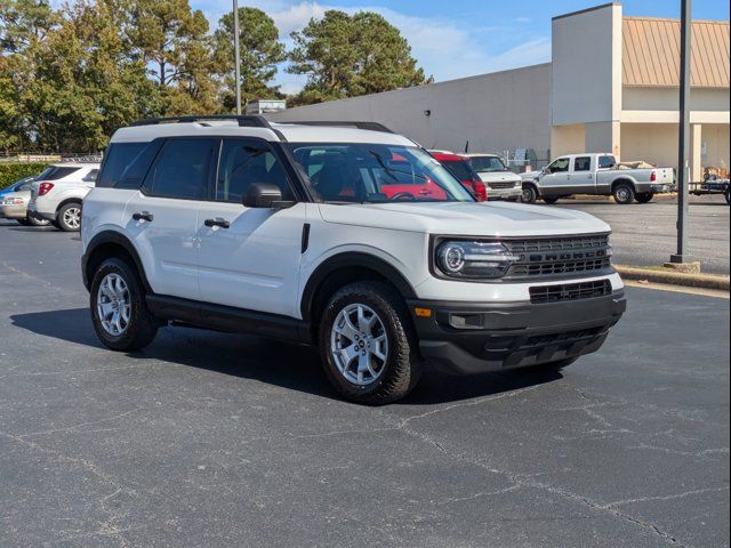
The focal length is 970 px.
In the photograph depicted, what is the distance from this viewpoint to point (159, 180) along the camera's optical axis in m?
8.22

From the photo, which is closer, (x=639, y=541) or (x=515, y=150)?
(x=639, y=541)

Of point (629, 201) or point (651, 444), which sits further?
point (629, 201)

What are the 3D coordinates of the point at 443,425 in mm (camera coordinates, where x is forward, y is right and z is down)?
(6074, 492, 951)

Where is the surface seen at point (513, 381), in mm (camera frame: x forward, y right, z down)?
(7266, 1112, 811)

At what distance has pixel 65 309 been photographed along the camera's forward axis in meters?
11.0

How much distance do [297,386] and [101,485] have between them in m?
2.33

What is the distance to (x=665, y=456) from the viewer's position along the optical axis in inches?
211

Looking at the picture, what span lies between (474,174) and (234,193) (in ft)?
40.6

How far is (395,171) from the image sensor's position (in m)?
7.56

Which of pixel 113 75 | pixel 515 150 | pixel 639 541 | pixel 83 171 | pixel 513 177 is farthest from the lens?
pixel 113 75

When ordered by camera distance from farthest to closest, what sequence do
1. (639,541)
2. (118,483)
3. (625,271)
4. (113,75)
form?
(113,75)
(625,271)
(118,483)
(639,541)

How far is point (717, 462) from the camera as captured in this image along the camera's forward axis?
5.31 m

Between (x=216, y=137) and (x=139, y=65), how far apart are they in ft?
189

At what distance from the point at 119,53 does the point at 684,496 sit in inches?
2519

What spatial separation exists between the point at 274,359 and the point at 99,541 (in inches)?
156

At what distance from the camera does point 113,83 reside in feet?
198

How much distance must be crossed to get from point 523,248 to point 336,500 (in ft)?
7.19

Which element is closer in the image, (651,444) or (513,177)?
(651,444)

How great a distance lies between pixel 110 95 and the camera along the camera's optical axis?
60.2 metres

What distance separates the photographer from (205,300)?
7566 millimetres

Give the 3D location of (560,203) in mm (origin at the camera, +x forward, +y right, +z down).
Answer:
(35750, 7203, -2598)

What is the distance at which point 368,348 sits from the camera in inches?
255
